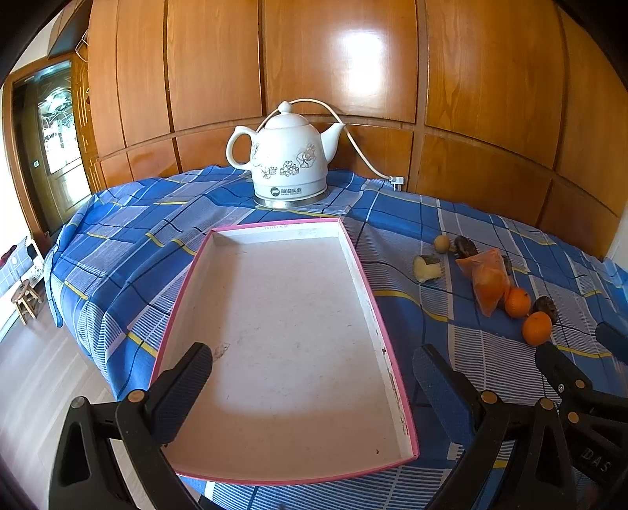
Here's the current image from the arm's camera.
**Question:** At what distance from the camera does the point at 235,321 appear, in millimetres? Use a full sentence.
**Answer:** The range from the camera to the point at 235,321 is 229 mm.

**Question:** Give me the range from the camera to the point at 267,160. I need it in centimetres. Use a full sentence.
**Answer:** The camera is separated from the point at 267,160 by 38.6 cm.

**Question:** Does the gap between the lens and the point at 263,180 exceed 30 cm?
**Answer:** yes

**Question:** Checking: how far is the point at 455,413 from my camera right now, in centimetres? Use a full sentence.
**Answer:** From the lens, the point at 455,413 is about 6.1 cm away.

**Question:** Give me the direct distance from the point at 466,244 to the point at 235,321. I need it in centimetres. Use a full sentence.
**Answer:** The point at 466,244 and the point at 235,321 are 32.2 cm apart.

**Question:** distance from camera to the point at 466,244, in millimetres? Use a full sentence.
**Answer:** The point at 466,244 has a depth from the camera of 299 mm.

